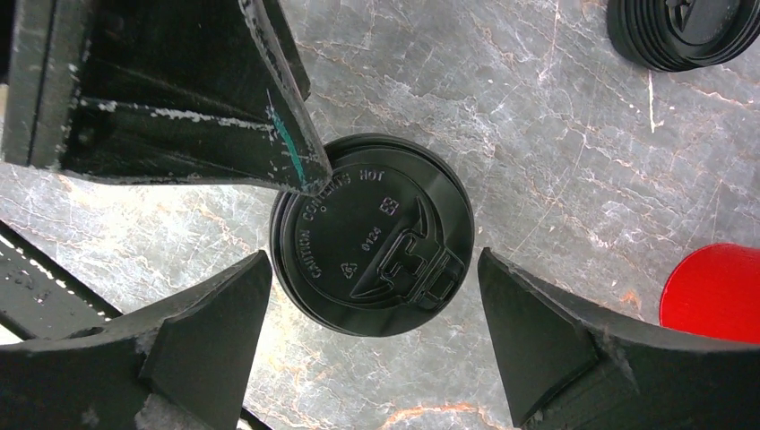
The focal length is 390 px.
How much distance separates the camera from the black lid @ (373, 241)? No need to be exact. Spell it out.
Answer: sixteen centimetres
